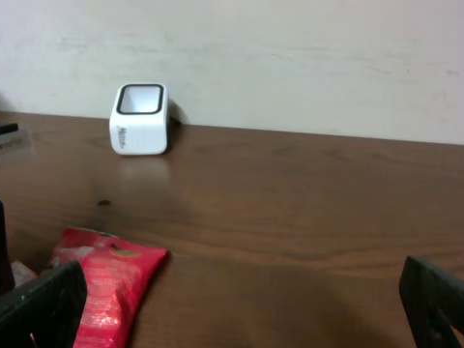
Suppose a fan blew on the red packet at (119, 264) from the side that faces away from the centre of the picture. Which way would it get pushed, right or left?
right

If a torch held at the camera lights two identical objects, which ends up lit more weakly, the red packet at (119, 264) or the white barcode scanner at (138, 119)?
the white barcode scanner

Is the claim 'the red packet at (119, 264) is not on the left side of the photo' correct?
no

